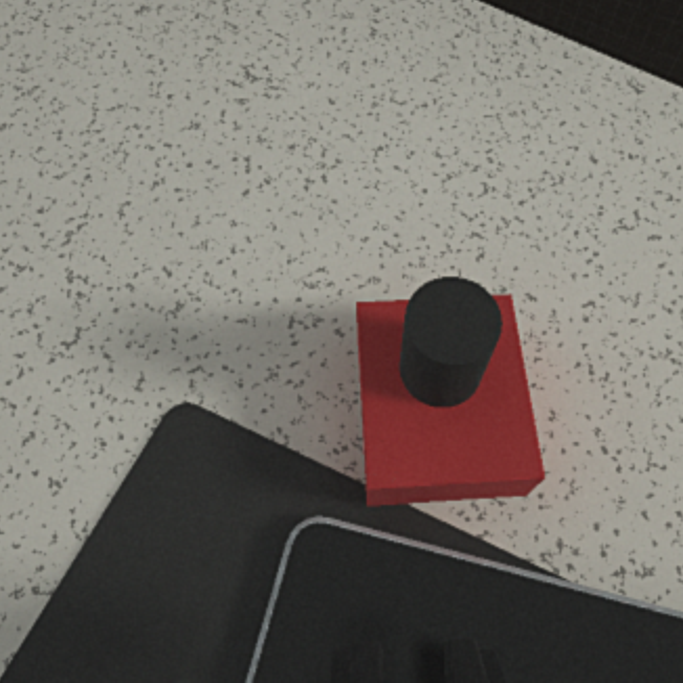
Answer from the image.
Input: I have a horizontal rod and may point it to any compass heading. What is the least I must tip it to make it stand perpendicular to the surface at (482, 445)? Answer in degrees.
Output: 90
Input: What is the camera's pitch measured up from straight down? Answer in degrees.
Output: 23
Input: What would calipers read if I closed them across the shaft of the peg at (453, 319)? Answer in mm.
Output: 27
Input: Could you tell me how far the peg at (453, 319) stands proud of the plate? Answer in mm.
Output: 37
